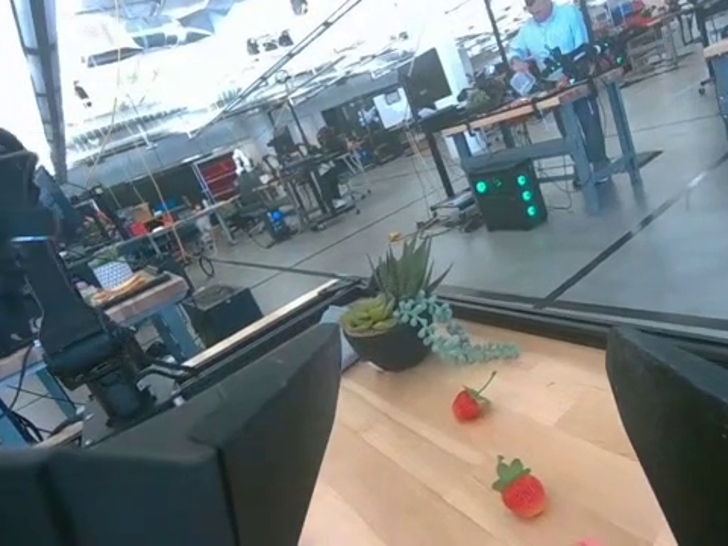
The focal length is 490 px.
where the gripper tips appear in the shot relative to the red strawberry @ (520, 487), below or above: above
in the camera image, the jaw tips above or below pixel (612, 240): below
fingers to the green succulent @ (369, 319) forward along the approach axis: 384 millimeters
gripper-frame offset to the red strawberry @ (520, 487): right 44 millimeters / down 184 millimeters / forward 151 millimeters
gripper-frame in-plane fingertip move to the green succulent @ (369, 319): left 84 millimeters / down 176 millimeters
